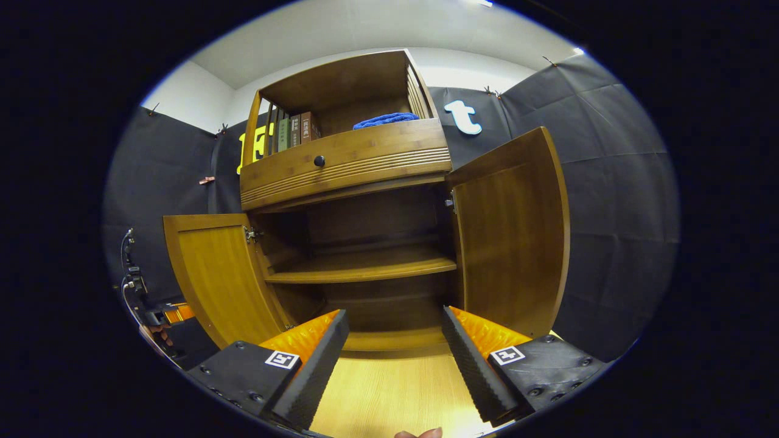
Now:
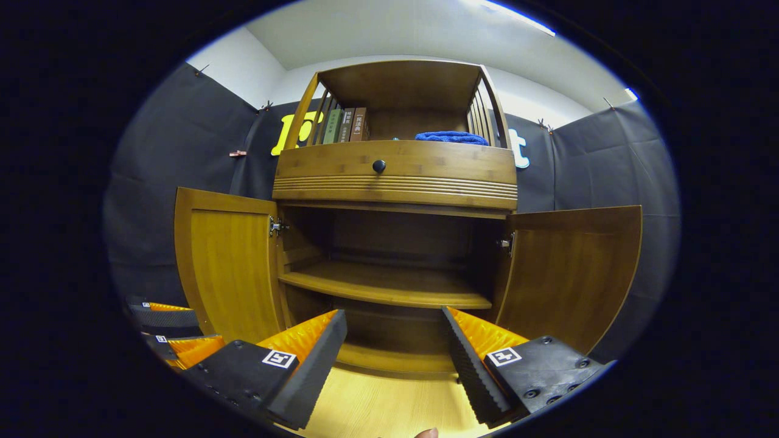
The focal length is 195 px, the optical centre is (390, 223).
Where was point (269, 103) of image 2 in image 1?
[224, 126]
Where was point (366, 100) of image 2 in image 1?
[311, 104]
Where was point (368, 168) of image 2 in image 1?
[311, 165]
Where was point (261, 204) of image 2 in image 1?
[233, 217]
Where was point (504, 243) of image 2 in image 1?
[448, 202]
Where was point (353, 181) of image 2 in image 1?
[302, 179]
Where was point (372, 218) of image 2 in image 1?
[339, 210]
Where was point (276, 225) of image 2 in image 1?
[251, 233]
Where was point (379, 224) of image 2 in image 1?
[347, 215]
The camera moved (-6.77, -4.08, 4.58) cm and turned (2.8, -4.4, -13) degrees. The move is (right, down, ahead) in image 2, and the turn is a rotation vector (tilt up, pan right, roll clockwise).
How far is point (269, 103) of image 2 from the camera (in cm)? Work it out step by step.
In image 1: (224, 126)
Lens distortion: too large to triangulate
Estimated depth ~ 87.9 cm
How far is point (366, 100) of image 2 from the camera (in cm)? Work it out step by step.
In image 1: (311, 104)
Lens distortion: too large to triangulate
Estimated depth ~ 69.0 cm
